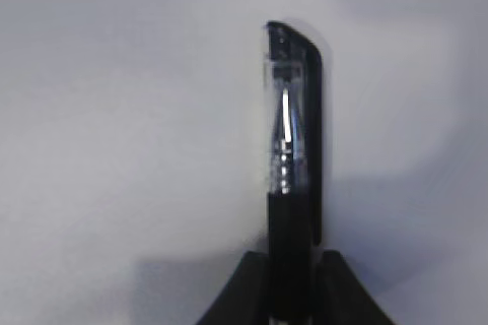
- Up or down, and how much, to bring the fingers in line with the pen @ [293, 183] in the wrist camera picture? I need it in mm. Digits only. Use signs: + is up.
= 23
